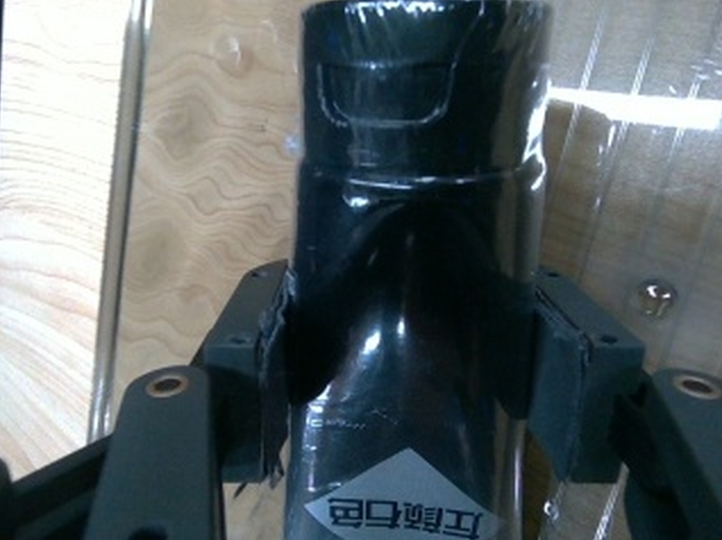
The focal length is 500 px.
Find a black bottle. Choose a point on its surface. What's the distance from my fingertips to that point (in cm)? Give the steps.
Where the fingertips would meet: at (396, 298), depth ≈ 11.2 cm
Black bottle: at (423, 169), depth ≈ 6.9 cm
Ahead = object depth − fingertip depth = 6.9 − 11.2 = -4.3 cm
Right of the fingertips ≈ 0.0 cm
Down from the fingertips ≈ -2.1 cm
Straight-line distance = √(ahead² + right² + down²) = √((-4.3)² + 0.0² + (-2.1)²) = 4.8 cm
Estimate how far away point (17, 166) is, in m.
0.246
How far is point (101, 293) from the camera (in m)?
0.217
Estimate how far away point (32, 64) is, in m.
0.230
